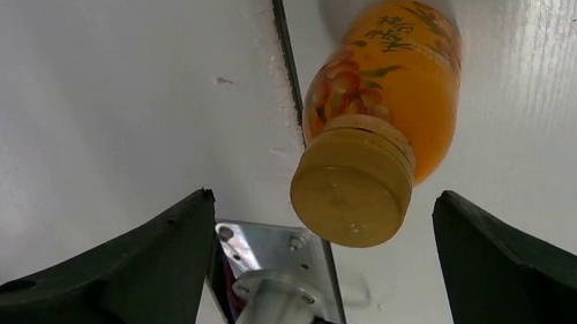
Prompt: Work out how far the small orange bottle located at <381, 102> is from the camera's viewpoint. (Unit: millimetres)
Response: 156 millimetres.

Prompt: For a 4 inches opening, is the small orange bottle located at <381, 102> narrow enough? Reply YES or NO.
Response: YES

